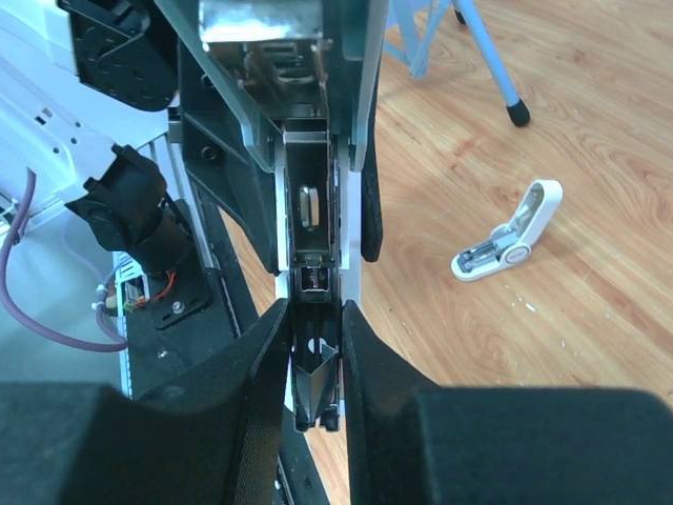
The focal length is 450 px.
### Depth estimate for the surface at (217, 158), please. I need it in cm. Roughly is fine.
18

### Please identify which of the surface at (421, 137) and the surface at (170, 174) is nearest the camera.
surface at (421, 137)

### Give the depth of the surface at (44, 296) relative to the camera. I need it in cm. Roughly is fine.
61

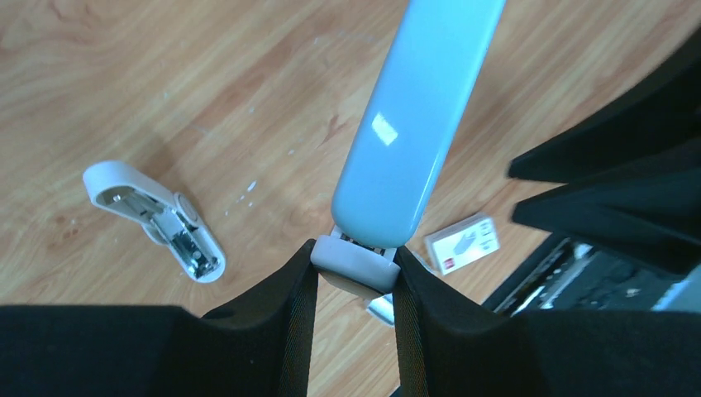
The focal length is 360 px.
### Depth estimate for the surface at (580, 284), please. I need it in cm. Roughly is fine.
34

### Please identify which of the surface at (611, 72) and the surface at (150, 156) is nearest the camera.
surface at (150, 156)

### Give the depth of the surface at (387, 105) relative to the camera. I need it in cm. Roughly is fine.
11

